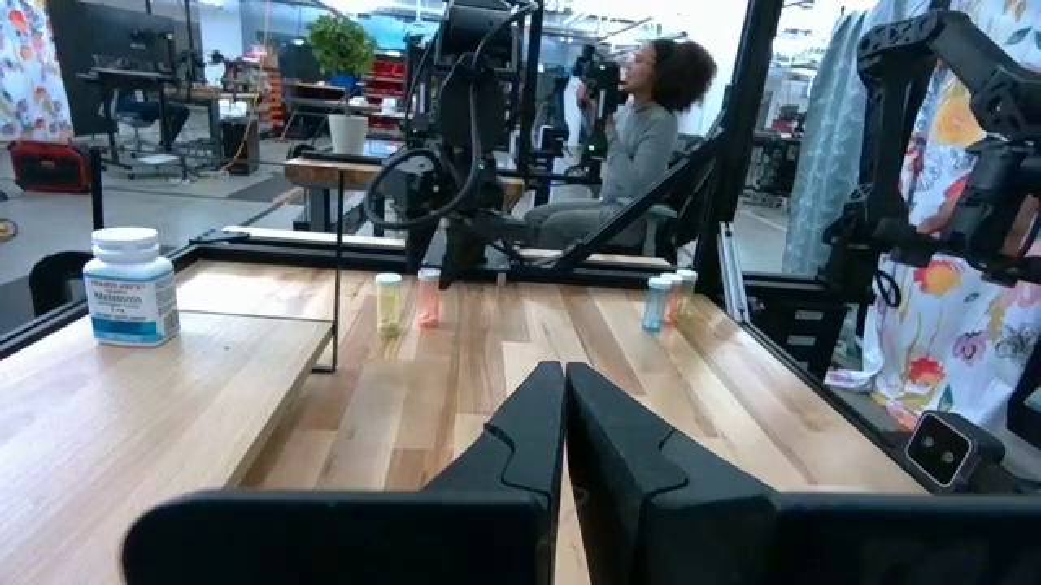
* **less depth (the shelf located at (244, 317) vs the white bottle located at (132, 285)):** the white bottle
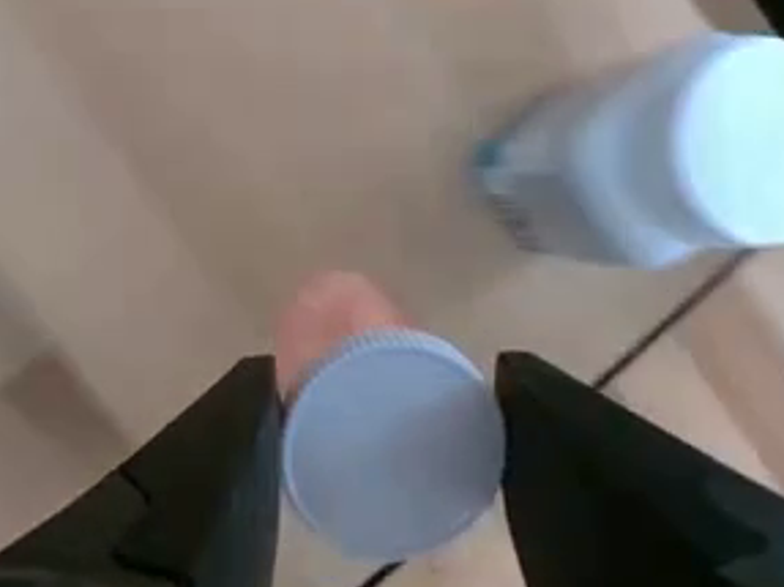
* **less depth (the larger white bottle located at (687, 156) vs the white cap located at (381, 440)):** the white cap
